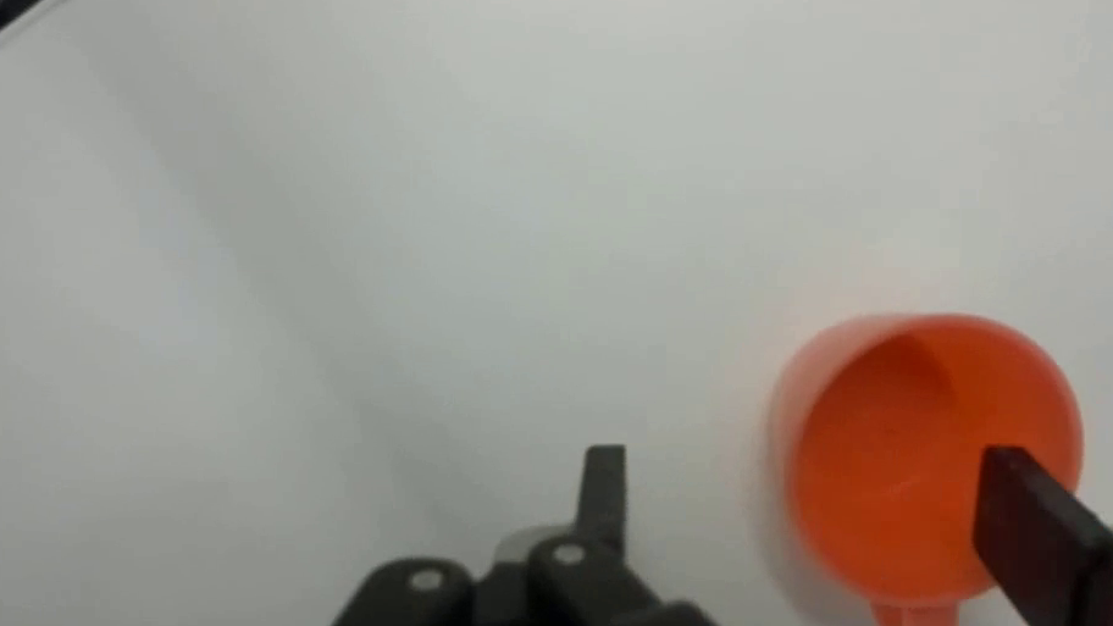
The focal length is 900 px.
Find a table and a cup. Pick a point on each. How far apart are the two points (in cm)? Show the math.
Table: at (604, 132), depth ≈ 19.2 cm
Cup: at (902, 472), depth ≈ 21.4 cm
Offset across the image ≈ 10.3 cm
Depth offset = 21.4 - 19.2 = 2.2 cm
Distance = √(offset across the image² + depth offset²) = √(10.3² + 2.2²) = 10.5 cm
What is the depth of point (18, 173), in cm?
18.3
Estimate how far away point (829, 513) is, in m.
0.21
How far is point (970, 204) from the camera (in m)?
0.20
